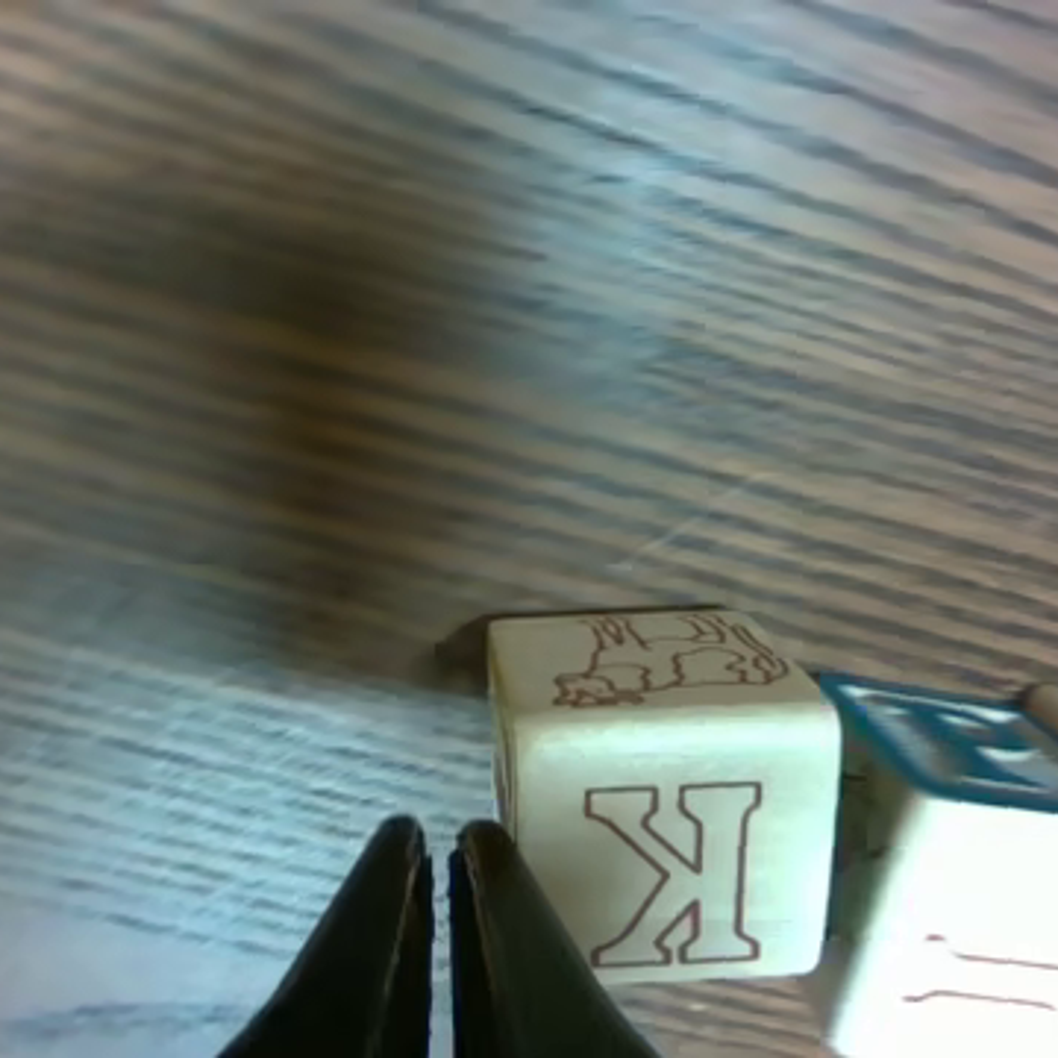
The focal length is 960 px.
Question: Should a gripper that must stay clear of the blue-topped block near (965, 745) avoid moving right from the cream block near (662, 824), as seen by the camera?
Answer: Yes

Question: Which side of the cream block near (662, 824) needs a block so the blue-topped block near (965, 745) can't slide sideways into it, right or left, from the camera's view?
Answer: Right

